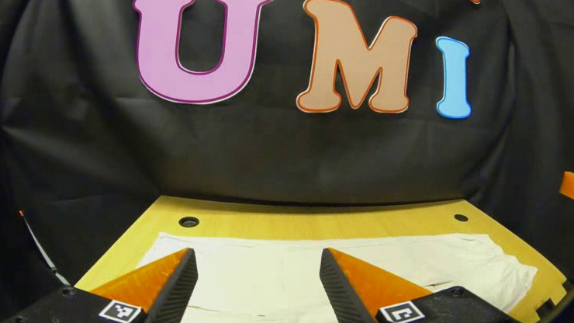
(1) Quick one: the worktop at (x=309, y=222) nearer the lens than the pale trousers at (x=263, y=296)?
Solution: No
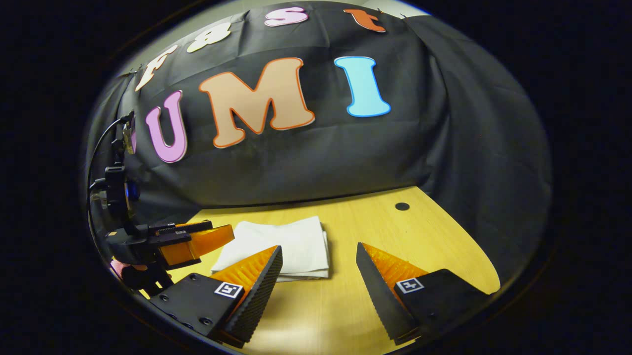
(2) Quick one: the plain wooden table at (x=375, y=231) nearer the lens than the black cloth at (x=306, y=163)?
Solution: Yes
